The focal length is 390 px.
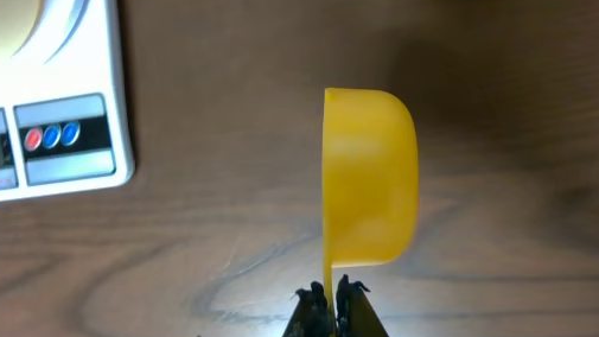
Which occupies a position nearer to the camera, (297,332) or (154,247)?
(297,332)

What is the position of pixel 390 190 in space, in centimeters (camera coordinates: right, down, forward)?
(2.6, 0.6, 10.9)

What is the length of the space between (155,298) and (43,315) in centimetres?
8.7

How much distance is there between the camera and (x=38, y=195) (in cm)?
27.3

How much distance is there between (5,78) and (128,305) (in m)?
0.17

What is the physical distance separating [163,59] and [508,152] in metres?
0.24

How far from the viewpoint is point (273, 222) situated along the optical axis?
25.7 centimetres

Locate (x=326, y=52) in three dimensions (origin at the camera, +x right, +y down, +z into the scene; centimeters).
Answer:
(1.9, -7.7, 26.0)

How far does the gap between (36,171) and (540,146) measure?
13.09 inches

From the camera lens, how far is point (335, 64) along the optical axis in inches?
10.16

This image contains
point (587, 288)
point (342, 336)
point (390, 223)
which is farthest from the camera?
point (587, 288)

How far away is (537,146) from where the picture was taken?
0.23m

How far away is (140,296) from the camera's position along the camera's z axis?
26.9 centimetres

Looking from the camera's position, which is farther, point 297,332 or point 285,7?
point 285,7

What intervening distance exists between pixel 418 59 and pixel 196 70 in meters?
0.15

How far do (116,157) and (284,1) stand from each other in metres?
0.15

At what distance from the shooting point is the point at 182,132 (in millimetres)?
273

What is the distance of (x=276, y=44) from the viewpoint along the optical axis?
0.27 m

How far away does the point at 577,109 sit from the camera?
0.23 m

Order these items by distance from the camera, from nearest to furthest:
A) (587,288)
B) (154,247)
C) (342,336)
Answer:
(342,336)
(587,288)
(154,247)

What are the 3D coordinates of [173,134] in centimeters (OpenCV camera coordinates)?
(-8.7, -2.3, 27.4)

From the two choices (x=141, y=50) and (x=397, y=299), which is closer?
(x=397, y=299)

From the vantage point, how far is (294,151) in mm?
258
